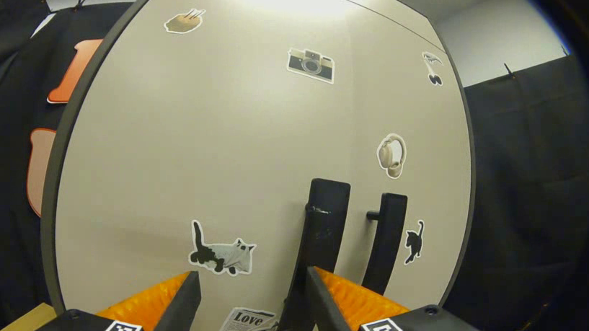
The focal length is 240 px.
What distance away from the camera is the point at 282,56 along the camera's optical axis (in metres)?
0.205

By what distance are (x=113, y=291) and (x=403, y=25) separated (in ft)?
1.880

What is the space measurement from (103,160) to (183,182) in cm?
7.2

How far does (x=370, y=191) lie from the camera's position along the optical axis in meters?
0.210

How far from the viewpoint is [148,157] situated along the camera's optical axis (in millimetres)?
148

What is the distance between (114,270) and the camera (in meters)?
0.120

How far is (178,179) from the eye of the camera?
0.154 meters

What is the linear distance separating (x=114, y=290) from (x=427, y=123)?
1.281ft

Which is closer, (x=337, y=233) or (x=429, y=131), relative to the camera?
(x=337, y=233)

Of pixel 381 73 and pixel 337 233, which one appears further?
pixel 381 73

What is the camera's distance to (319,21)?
0.236 m

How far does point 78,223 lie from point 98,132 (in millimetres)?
89

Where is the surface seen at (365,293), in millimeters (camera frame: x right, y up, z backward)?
(43, -79, -106)

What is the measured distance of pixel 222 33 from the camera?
18.9 centimetres

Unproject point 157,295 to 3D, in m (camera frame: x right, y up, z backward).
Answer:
(-0.070, -0.081, -0.089)

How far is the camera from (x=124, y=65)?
149mm

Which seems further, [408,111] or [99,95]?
[408,111]

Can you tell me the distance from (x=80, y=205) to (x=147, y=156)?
7.7 centimetres

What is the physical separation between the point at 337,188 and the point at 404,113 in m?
0.161

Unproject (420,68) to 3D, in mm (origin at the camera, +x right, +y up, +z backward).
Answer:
(203, 166, -289)

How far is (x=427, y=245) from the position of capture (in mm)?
236
